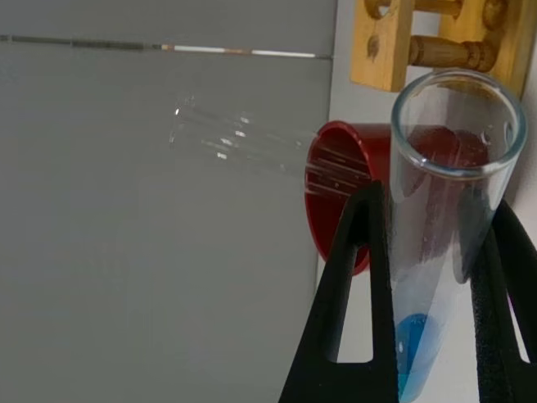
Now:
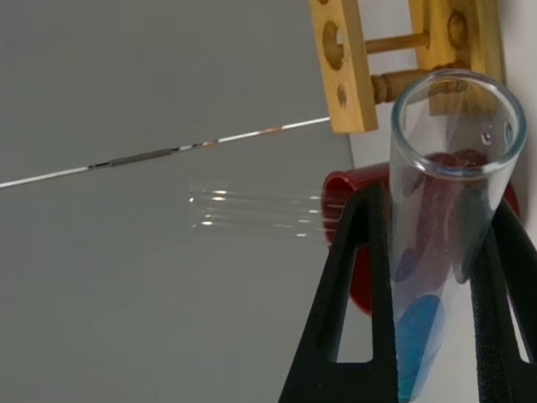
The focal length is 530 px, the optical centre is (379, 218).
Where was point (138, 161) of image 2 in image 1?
[102, 49]
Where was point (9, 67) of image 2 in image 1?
out of view
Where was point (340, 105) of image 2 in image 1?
[367, 56]
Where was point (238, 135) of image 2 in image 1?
[218, 49]
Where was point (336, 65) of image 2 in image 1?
[373, 14]
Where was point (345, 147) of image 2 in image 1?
[323, 91]
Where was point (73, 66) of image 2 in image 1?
out of view
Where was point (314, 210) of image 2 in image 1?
[277, 147]
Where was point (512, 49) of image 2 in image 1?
out of view
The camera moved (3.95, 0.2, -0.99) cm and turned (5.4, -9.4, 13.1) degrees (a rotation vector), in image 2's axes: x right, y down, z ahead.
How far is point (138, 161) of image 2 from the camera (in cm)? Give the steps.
Match in image 1: (102, 49)
Lens distortion: small
With the camera's turn undone = (102, 49) rotated by (-5.4, 9.4, -13.1) degrees = (186, 163)
Disparity in x = 186 − 138 = 48 px
Pixels from centre = 186 − 379 = -193 px
Depth = (focal length × move right − pixels from centre × move ahead) / disparity = (530 × 3.95 − (-193) × (-0.99)) / 48 = (2093.5 − 191.07) / 48 = 1902.43 / 48 = 39.6 cm
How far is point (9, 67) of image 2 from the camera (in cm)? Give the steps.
Match in image 1: out of view, so can't triangulate
Depth ≈ 35.2 cm
